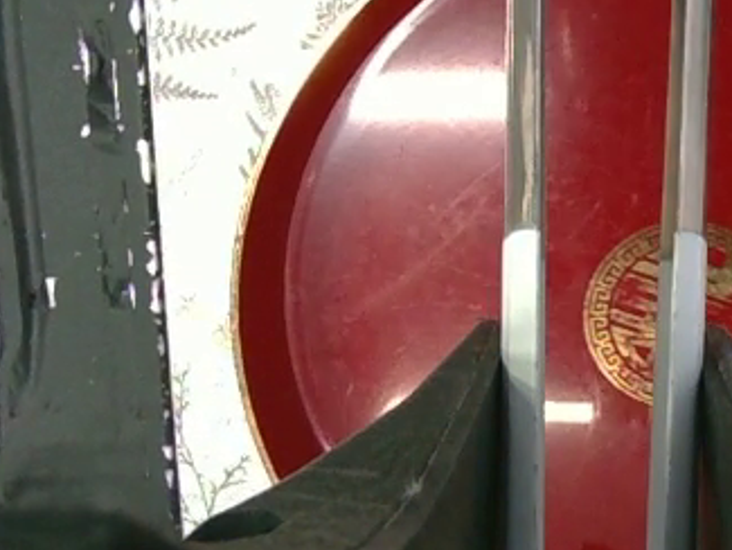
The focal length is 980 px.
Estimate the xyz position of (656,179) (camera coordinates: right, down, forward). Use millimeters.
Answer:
(98, -33, 320)

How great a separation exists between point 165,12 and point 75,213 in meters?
0.078

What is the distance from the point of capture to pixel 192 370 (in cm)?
38.0

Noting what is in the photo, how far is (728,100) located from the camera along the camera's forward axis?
307 mm

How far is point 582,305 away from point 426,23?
0.110 metres

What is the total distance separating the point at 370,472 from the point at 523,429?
3.8 centimetres

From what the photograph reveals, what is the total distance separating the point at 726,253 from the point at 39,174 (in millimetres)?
239

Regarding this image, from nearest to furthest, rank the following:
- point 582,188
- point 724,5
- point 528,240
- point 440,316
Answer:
point 528,240, point 724,5, point 582,188, point 440,316

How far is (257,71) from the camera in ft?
1.127

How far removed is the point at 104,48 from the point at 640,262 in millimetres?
194

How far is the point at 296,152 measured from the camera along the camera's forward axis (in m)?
0.335

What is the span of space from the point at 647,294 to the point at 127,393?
19.2 cm

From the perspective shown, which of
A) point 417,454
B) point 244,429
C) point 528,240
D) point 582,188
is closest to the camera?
point 417,454

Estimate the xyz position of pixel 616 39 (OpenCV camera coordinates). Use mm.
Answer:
(82, -78, 311)

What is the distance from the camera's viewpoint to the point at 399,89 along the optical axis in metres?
0.331

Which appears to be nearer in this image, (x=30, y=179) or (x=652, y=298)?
(x=652, y=298)

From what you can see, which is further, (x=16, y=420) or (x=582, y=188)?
(x=16, y=420)

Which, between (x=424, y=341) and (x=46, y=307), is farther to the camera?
(x=46, y=307)

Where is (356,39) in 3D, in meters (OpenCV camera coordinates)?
(-0.002, -0.075, 0.316)

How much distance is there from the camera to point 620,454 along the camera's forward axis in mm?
351

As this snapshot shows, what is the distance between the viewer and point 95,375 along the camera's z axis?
38.7 centimetres

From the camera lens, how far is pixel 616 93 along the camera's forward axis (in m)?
0.316

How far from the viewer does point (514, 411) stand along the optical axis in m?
0.121
